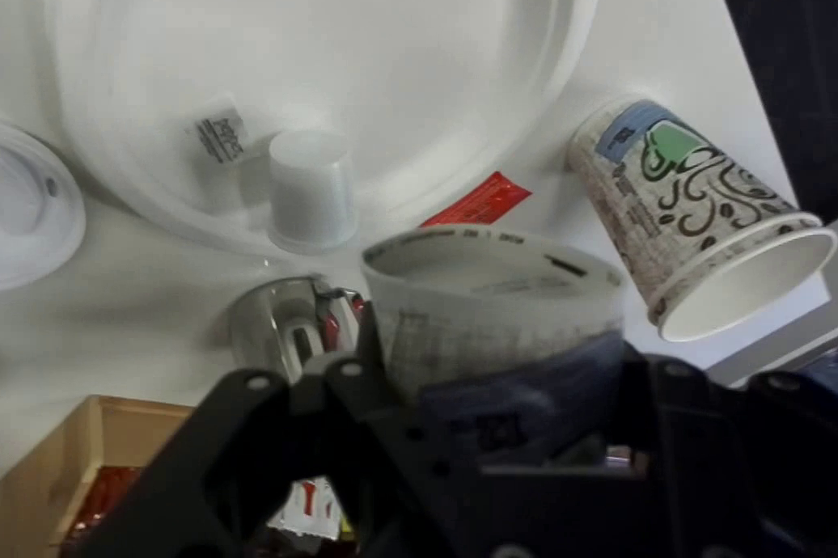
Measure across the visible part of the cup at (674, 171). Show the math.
Actual span ≈ 13.5 cm
Endpoints: (627, 97), (762, 308)
Apparent span = √((762 − 627)² + (308 − 97)²) = 250 px
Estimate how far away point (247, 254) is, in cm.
31.9
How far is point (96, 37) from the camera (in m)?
0.206
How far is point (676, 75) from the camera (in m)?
0.334
